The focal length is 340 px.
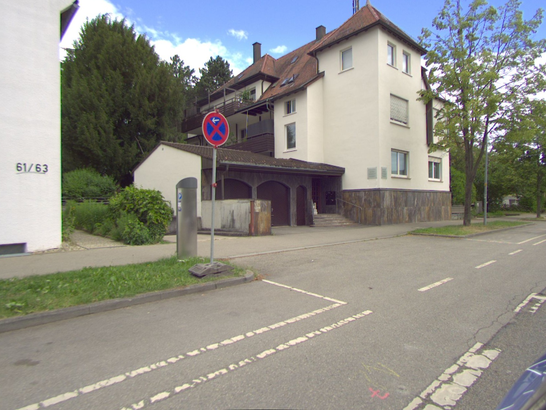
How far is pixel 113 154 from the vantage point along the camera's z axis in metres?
25.1

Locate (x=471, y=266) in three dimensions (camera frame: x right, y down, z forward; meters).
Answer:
(4.62, 1.37, 8.01)

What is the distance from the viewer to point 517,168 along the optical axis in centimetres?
3136

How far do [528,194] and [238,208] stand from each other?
1807 inches

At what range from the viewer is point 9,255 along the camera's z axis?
26.3ft

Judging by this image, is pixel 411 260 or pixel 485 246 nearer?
pixel 411 260

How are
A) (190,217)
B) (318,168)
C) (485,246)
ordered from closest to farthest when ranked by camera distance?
(485,246) < (190,217) < (318,168)

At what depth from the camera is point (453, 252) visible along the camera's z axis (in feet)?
33.6

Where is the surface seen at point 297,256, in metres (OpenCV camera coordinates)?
(0.64, 1.33, 9.11)

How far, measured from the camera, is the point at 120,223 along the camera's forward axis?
34.2 feet

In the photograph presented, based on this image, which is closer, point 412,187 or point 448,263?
point 448,263

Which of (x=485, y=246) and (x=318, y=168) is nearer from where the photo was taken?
(x=485, y=246)

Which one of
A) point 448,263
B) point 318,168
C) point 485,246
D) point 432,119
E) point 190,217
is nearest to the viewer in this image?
point 448,263

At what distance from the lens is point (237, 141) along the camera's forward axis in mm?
27441

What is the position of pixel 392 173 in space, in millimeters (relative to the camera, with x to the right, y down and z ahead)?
(6863, -1743, 19603)

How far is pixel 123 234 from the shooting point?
1040 centimetres

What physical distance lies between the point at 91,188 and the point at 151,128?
6.48 m

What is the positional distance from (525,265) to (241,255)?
6.88 meters

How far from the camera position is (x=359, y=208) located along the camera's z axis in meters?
19.8

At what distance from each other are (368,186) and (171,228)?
11.1m

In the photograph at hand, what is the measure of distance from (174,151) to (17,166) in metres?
9.57

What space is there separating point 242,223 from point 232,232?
1.80ft

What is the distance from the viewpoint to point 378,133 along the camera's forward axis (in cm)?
1882
